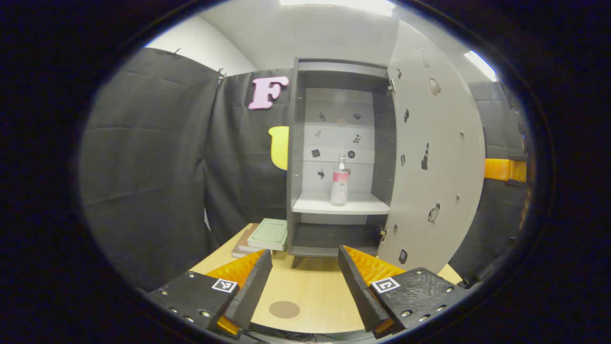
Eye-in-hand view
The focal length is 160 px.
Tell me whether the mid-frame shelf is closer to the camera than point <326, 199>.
Yes.

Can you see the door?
Yes.

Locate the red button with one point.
I can't tell, because I don't see any red button.

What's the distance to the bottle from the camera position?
537 millimetres.

